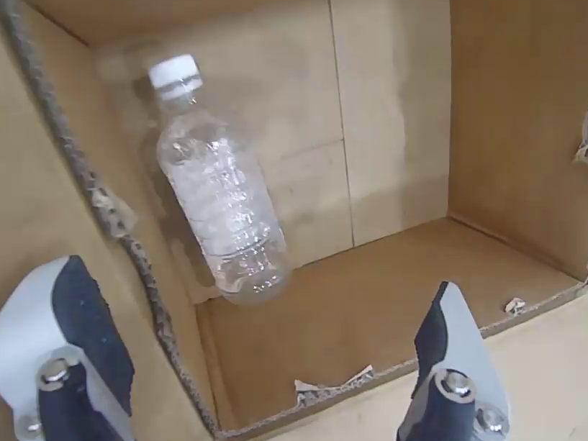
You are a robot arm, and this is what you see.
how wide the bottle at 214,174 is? 0.063 meters
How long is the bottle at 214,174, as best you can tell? 0.182 meters
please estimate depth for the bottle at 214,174 0.237 meters
